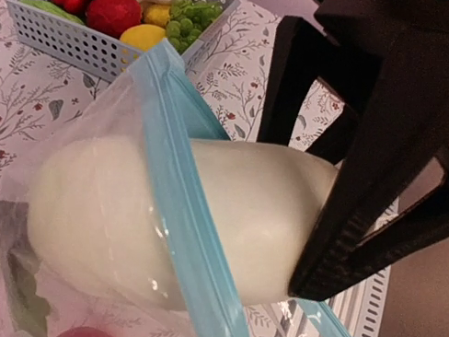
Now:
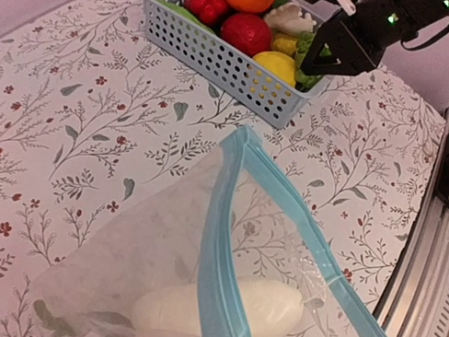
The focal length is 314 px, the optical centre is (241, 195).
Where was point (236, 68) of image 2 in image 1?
[103, 51]
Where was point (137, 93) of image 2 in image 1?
[12, 101]
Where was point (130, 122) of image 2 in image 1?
[7, 133]
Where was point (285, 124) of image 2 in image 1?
hidden
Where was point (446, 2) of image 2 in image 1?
moved
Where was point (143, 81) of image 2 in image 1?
[18, 87]
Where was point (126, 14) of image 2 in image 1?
out of view
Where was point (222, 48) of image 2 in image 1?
[85, 34]
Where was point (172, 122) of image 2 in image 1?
[48, 122]
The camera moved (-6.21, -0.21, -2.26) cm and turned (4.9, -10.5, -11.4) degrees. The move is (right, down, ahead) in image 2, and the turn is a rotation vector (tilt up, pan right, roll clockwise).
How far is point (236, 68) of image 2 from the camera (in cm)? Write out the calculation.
Match in image 1: (103, 51)
Lens distortion: too large to triangulate
Estimated depth ≈ 38.4 cm
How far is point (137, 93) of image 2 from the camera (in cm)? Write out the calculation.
Match in image 1: (12, 101)
Lens distortion: too large to triangulate
Estimated depth ≈ 39.5 cm
